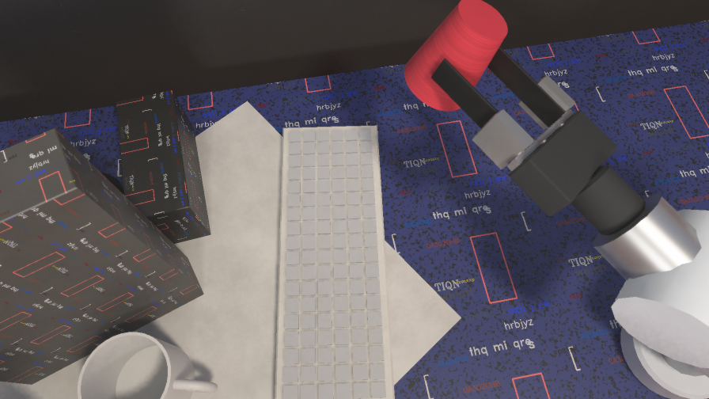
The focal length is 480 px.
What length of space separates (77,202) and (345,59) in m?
0.585

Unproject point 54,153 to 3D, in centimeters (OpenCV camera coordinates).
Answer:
(-20.0, -3.0, 32.4)

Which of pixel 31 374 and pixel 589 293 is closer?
pixel 31 374

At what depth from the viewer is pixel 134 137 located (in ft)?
1.866

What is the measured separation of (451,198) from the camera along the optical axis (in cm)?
63.8

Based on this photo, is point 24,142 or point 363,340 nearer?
point 24,142

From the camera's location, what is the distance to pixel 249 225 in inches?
24.42

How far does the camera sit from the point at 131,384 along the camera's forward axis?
53.8cm

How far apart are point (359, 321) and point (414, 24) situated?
19.25 inches

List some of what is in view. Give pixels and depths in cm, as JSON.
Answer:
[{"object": "cup", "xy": [460, 47], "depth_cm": 38.7}, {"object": "mug", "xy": [139, 370], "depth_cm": 54.3}, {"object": "box", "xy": [162, 165], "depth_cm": 55.3}]

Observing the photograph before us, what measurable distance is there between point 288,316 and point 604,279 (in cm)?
38.5

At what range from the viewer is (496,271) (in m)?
0.597

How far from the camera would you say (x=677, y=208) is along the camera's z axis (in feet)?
2.077

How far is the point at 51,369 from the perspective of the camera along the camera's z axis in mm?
533

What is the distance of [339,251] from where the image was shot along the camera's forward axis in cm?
58.9

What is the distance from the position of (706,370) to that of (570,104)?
0.929ft

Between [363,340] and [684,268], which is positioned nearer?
[684,268]

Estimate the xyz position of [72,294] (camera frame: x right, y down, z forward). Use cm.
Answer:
(-24.6, 8.2, 42.2)
